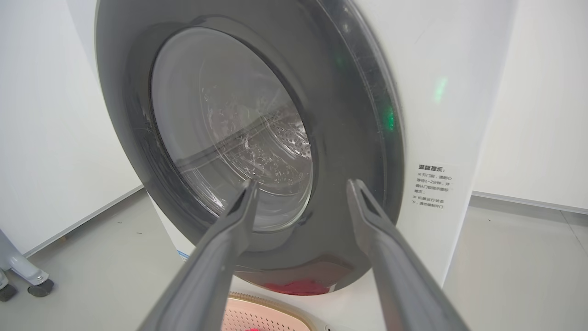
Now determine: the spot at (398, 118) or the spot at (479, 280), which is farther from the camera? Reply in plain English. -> As for the spot at (398, 118) and the spot at (479, 280), the farther away is the spot at (479, 280).
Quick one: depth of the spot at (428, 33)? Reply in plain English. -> In camera coordinates, the spot at (428, 33) has a depth of 15.2 cm.
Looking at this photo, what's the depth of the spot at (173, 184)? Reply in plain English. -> The estimated depth of the spot at (173, 184) from the camera is 39.9 cm.
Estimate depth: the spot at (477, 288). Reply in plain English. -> Judging by eye, the spot at (477, 288) is 56.3 cm from the camera.
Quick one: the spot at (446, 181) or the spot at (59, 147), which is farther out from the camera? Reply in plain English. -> Between the spot at (446, 181) and the spot at (59, 147), the one that lies farther from the camera is the spot at (59, 147).
